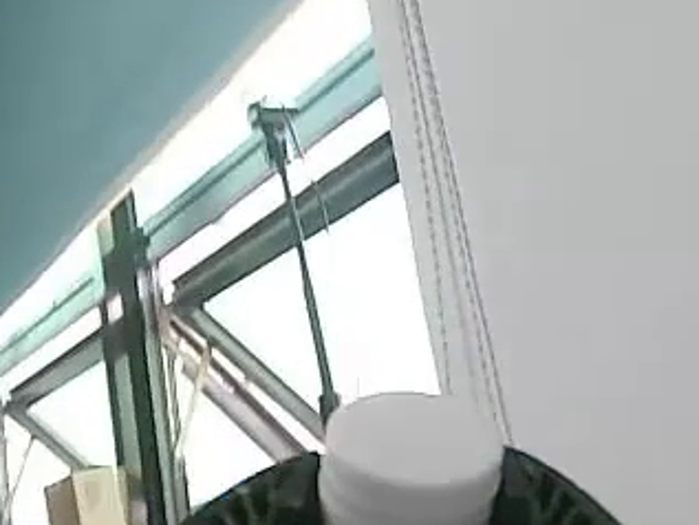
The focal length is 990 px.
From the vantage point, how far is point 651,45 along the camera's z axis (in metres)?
0.600

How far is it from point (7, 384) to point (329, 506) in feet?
6.610

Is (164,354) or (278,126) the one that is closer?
(278,126)

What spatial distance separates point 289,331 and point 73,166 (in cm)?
41.7

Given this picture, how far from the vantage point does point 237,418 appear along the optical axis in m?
1.340

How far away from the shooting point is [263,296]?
127.8 cm

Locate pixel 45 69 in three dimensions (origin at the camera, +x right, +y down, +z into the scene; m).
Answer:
(-0.433, -0.277, 1.495)

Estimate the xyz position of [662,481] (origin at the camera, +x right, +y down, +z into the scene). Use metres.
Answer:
(0.196, 0.138, 0.607)

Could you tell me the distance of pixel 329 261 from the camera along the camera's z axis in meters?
1.129

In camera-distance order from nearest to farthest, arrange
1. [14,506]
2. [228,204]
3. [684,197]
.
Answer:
[684,197] → [228,204] → [14,506]

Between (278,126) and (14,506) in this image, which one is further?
(14,506)

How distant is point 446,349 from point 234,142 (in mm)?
612

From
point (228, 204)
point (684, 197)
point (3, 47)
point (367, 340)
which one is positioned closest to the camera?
point (684, 197)

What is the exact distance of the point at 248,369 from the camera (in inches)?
51.71

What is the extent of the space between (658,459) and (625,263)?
12.6cm

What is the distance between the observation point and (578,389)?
2.164 ft

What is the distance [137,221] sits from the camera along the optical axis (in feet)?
5.020

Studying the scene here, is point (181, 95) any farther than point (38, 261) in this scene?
No

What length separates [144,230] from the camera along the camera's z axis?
1.510 metres

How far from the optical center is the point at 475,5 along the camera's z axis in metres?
0.719

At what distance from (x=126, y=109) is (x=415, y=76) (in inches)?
23.59

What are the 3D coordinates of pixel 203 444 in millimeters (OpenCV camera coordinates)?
(-201, 254, 1418)

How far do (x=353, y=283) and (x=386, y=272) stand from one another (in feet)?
0.194
